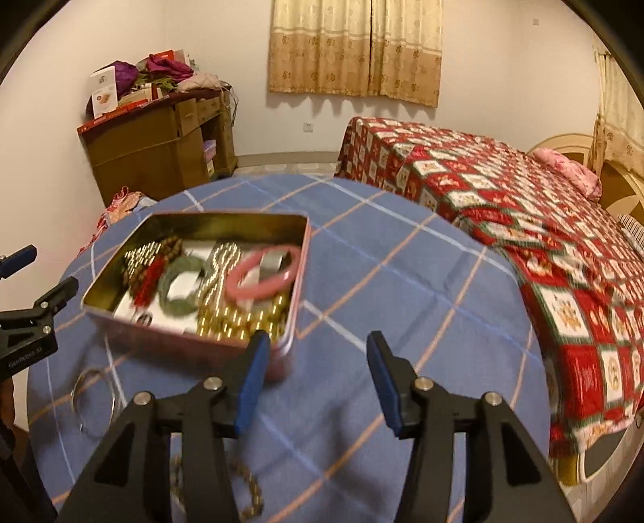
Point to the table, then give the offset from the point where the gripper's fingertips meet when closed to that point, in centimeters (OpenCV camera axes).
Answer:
[362, 258], offset (5.2, -5.4, 13.6)

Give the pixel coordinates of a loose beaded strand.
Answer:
[250, 483]

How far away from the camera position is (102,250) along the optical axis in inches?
10.18

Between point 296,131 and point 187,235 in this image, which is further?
point 296,131

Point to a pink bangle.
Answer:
[264,276]

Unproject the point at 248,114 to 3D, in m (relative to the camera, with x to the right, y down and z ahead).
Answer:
(-0.581, -1.408, 1.794)

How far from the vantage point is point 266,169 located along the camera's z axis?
204.9 cm

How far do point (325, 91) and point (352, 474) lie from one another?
89.14 inches

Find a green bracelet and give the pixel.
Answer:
(181, 288)

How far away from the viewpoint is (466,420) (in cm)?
5.9

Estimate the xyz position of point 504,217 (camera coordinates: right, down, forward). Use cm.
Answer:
(35.2, -10.5, 34.8)

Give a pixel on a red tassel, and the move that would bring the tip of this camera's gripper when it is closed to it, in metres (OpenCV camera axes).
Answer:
[151, 282], offset (-0.164, -0.029, 0.079)

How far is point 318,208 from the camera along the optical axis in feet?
1.101

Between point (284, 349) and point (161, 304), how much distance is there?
15.0 cm

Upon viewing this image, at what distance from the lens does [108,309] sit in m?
0.188

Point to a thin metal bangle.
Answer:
[95, 402]

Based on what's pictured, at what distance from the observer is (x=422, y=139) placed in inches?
30.76

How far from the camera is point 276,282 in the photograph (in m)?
0.192

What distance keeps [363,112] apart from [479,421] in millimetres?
2399

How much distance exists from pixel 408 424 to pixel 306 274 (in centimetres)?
19.7

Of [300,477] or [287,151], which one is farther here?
[287,151]

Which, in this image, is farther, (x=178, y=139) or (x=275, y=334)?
(x=178, y=139)

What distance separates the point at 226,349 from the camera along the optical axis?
14.2cm
